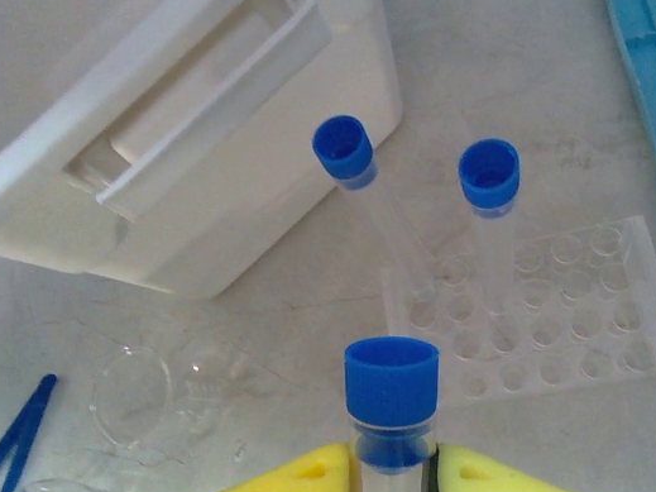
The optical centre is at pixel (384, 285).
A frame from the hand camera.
Give three numbers, x, y, z, in mm: the position of the blue lid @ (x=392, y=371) relative to the camera, with axes x right, y down, z forward. (1, 13, 76)
